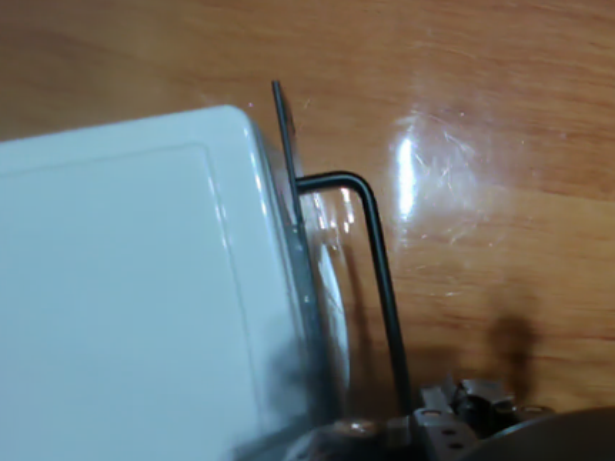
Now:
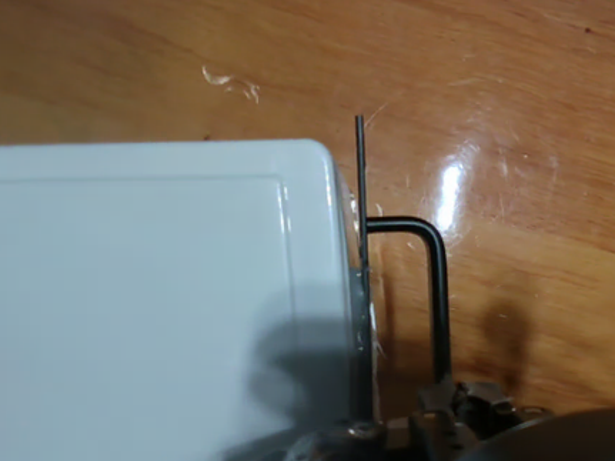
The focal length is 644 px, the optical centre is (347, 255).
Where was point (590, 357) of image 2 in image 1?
[549, 296]
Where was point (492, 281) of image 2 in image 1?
[447, 237]
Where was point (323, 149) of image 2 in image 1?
[240, 113]
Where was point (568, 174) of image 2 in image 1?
[505, 126]
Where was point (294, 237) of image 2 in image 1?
[224, 199]
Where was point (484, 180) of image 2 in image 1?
[426, 143]
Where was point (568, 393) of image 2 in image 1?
[533, 333]
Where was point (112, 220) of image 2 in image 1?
[52, 206]
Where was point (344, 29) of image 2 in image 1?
[273, 15]
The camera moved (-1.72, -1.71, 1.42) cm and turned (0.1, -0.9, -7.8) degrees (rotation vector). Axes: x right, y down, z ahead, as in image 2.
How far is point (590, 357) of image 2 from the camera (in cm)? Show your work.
Match in image 1: (549, 296)
Lens distortion: small
Corrected for the turn = (549, 296) rotated by (-0.1, 0.9, 7.8) degrees = (553, 325)
Shift in x = 553 - 590 = -37 px
Pixels from centre = 553 - 347 = 206 px
Depth = (focal length * move right - pixels from centre * move ahead) / shift = (644 * (-1.72) - 206 * 1.42) / (-37) = (-1107.68 - 292.52) / (-37) = -1400.2 / (-37) = 37.8 cm
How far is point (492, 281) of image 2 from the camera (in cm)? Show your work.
Match in image 1: (447, 237)
Lens distortion: small
Corrected for the turn = (447, 237) rotated by (-0.1, 0.9, 7.8) degrees = (459, 253)
Shift in x = 459 - 492 = -33 px
Pixels from centre = 459 - 347 = 112 px
Depth = (focal length * move right - pixels from centre * move ahead) / shift = (644 * (-1.72) - 112 * 1.42) / (-33) = (-1107.68 - 159.04) / (-33) = -1266.72 / (-33) = 38.4 cm
